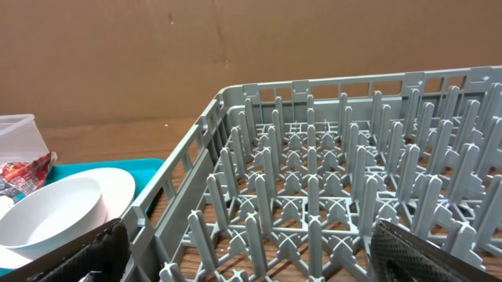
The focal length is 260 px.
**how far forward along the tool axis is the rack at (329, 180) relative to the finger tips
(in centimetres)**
20.8 cm.

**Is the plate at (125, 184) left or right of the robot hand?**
Left.

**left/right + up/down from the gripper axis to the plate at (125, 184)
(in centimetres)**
19.6 cm to the left / 15.8 cm down.

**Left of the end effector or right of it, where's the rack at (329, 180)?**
Right.

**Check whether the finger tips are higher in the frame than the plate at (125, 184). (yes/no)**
No.

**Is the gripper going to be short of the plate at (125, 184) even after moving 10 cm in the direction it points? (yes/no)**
Yes.

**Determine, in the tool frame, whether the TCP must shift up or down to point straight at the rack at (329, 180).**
Down.

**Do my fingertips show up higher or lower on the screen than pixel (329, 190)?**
Lower.

